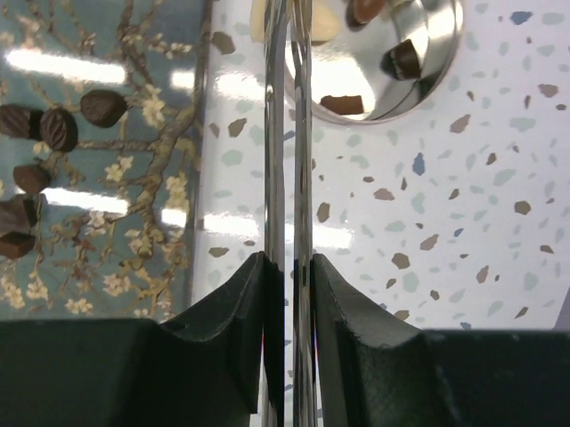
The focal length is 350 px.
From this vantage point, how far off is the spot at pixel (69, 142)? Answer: I'd estimate 0.290 meters.
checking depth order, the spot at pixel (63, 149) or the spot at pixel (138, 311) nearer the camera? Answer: the spot at pixel (63, 149)
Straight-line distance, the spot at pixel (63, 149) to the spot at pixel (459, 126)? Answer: I'd say 0.354 meters.
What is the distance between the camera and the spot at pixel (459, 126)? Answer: It's about 0.332 meters away.
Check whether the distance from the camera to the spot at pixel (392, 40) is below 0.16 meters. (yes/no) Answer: no
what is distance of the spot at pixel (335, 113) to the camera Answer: Roughly 0.297 meters from the viewpoint.
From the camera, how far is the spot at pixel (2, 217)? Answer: It's 0.292 meters away.
